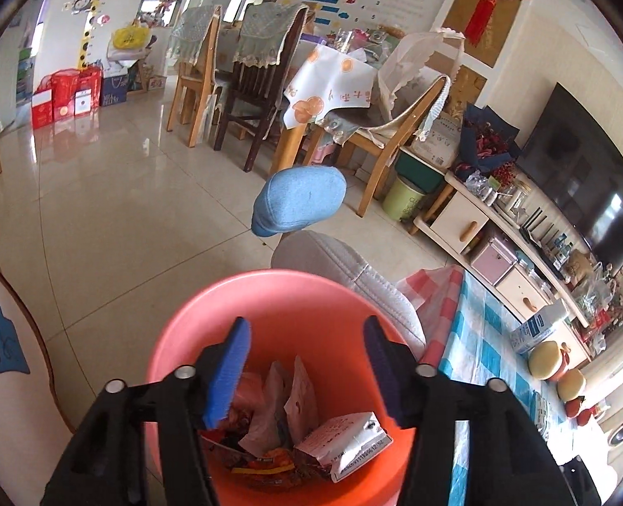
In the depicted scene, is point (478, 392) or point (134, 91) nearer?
point (478, 392)

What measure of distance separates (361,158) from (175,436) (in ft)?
6.155

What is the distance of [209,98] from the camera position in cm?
119.8

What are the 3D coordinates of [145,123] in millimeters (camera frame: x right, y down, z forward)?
(-1255, -998, 1446)

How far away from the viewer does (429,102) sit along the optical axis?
0.922 metres

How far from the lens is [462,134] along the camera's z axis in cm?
110.4

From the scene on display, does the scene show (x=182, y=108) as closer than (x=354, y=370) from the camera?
No

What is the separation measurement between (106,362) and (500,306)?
0.962 m

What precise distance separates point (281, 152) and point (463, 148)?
1.004m

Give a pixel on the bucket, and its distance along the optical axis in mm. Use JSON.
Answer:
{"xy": [176, 340], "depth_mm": 151}

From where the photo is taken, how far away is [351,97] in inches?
40.86

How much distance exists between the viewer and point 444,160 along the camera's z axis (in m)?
1.271

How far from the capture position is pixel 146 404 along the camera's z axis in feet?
0.182

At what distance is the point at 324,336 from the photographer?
0.247 metres

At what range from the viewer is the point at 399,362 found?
3.08 inches

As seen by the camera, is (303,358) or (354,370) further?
(303,358)

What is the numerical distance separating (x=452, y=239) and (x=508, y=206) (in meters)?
0.399

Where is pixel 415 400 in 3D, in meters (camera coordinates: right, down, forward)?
(0.032, 0.044, 0.063)
